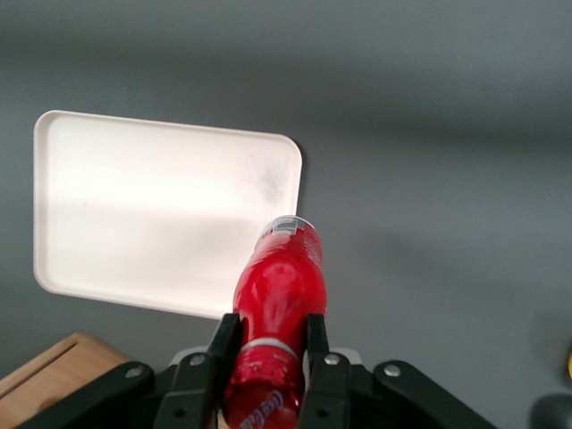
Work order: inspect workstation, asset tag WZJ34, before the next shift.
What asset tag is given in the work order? The asset tag is WZJ34.
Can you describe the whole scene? A red Coke bottle is between the black jaws of a gripper, in front of a white rectangular tray with rounded corners. The tray rests on a plain grey surface. Part of a wooden object shows at the lower left, and a dark object is cut off at the lower right.
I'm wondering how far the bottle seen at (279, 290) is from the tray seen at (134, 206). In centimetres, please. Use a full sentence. The distance from the tray seen at (134, 206) to the bottle seen at (279, 290) is 41.0 centimetres.
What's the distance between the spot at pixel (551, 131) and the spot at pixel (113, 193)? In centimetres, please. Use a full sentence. Going straight from the spot at pixel (551, 131) to the spot at pixel (113, 193) covers 60.3 centimetres.
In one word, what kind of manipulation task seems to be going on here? Pick-and-place
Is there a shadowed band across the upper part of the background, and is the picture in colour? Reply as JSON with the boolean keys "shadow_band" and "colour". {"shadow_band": true, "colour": true}
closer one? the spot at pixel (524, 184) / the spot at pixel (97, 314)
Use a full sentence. Of the spot at pixel (524, 184) and the spot at pixel (97, 314), the camera is closer to the spot at pixel (524, 184).
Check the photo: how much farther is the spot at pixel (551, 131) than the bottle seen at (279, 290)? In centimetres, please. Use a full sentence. From the viewpoint, the spot at pixel (551, 131) is farther than the bottle seen at (279, 290) by approximately 28.1 centimetres.
